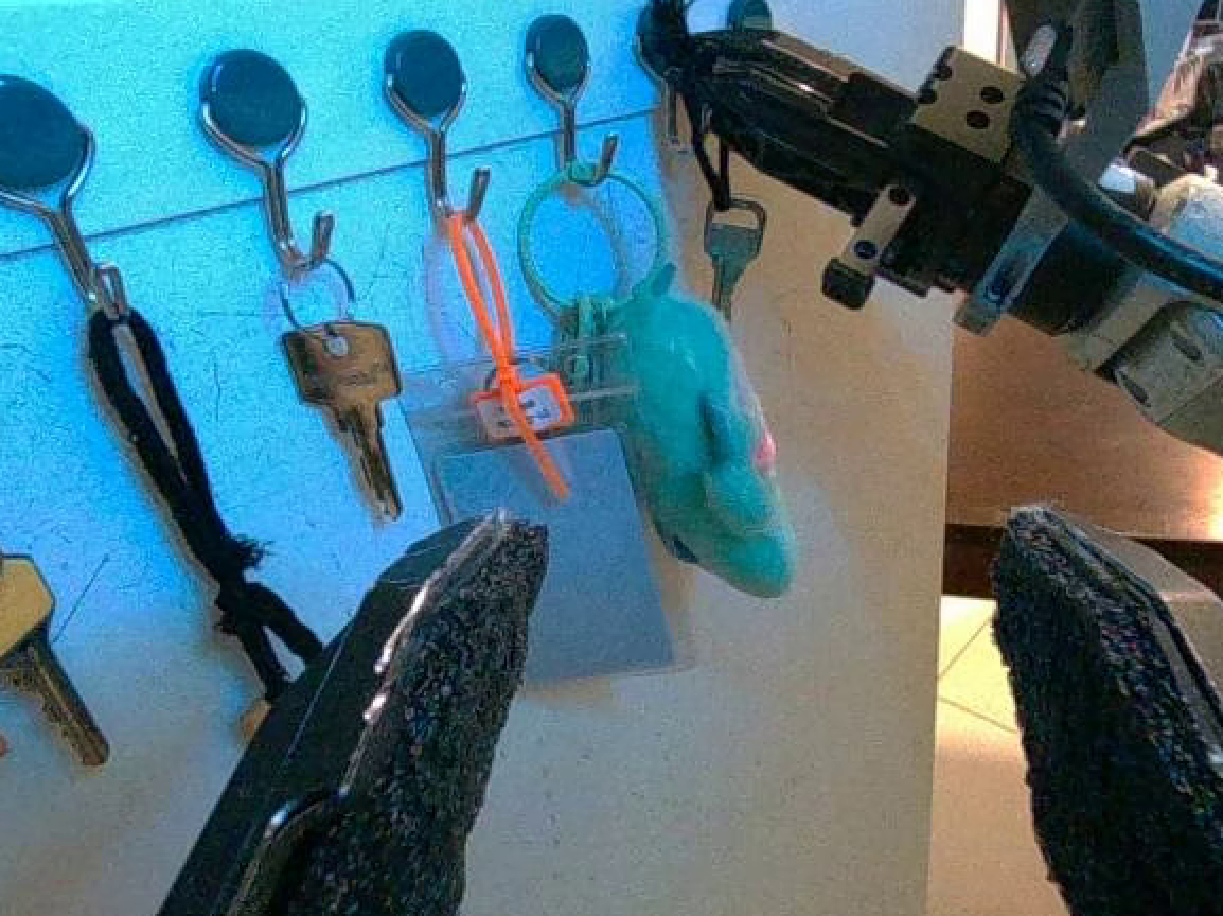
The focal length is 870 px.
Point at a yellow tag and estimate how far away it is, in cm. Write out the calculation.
Location: (22, 603)
Endpoints: (19, 558), (19, 643)
Size in pixels = 643 - 558 = 85 px
Actual size ≈ 1.5 cm
Depth = focal length × actual size / size in pixels = 870 × 1.5 / 85 = 15.4 cm
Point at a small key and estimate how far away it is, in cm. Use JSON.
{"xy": [344, 363], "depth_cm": 19.5}
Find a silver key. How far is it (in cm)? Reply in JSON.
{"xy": [734, 242], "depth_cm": 28.7}
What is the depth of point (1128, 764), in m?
0.075
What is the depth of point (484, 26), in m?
0.217
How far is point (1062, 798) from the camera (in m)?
0.089
